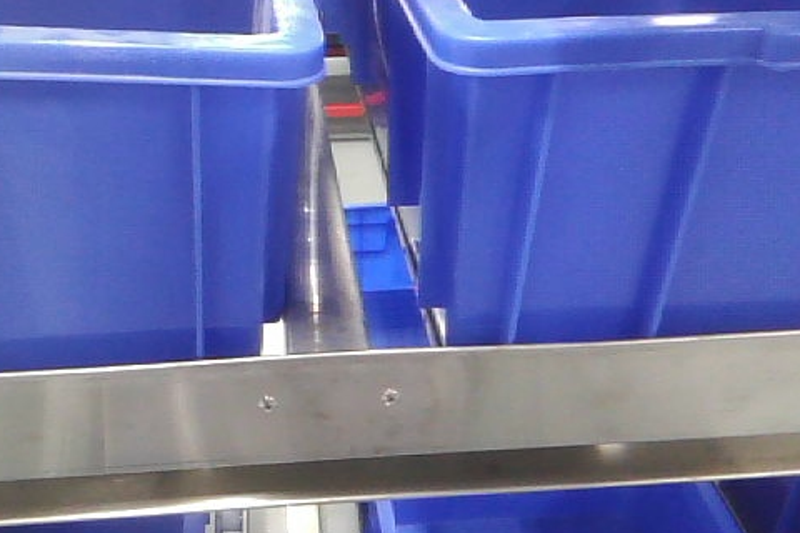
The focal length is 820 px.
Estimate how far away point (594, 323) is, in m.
0.388
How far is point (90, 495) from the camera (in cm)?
42.7
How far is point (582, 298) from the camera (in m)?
0.381
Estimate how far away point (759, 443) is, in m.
0.451
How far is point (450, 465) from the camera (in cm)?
44.1
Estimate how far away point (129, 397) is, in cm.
36.9
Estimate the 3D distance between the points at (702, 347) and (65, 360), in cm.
29.4
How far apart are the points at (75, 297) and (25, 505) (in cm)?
13.4
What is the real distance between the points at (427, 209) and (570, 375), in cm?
10.4
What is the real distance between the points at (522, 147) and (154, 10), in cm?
37.8
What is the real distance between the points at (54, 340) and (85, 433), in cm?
4.8
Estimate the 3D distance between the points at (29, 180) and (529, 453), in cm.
29.4
